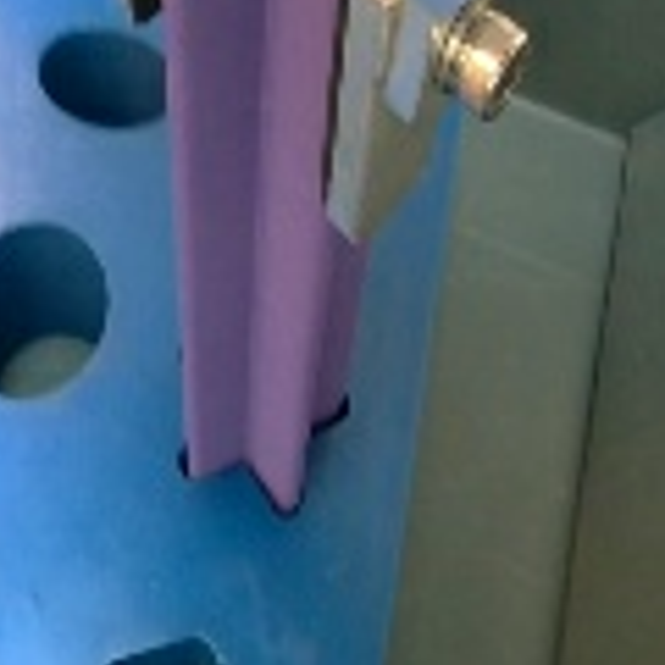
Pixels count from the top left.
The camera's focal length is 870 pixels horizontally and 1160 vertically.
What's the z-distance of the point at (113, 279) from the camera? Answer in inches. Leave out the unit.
9.4
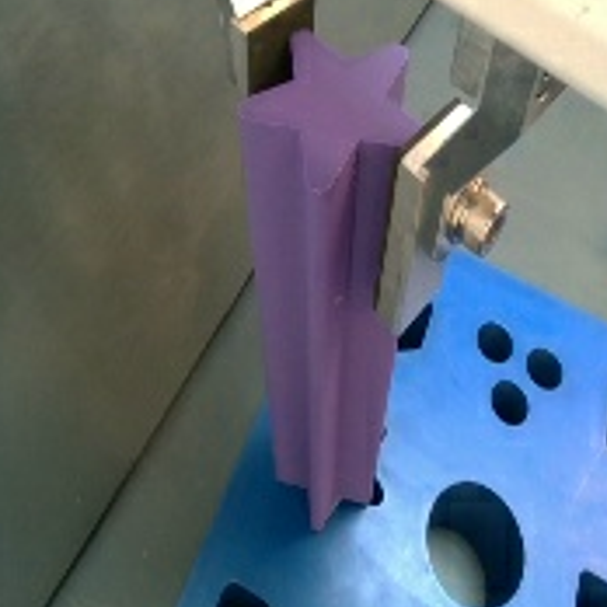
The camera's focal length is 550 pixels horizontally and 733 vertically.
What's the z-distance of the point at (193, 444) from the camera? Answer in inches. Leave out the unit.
11.9
